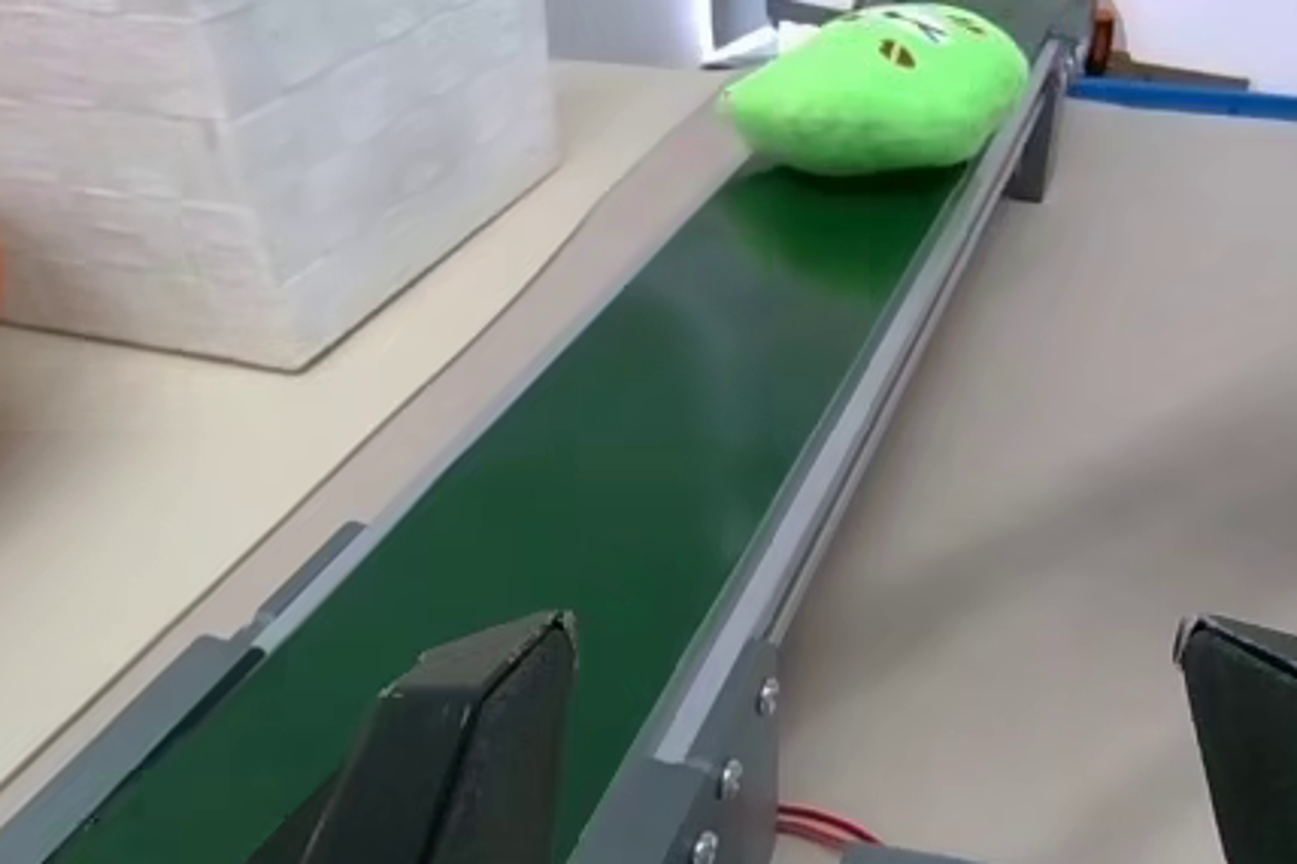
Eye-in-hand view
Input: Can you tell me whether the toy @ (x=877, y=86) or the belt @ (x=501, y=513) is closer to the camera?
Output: The belt
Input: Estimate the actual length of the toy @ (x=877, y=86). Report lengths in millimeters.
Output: Approximately 116 mm
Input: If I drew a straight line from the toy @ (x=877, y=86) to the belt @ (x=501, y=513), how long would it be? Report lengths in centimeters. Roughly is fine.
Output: Approximately 23 cm
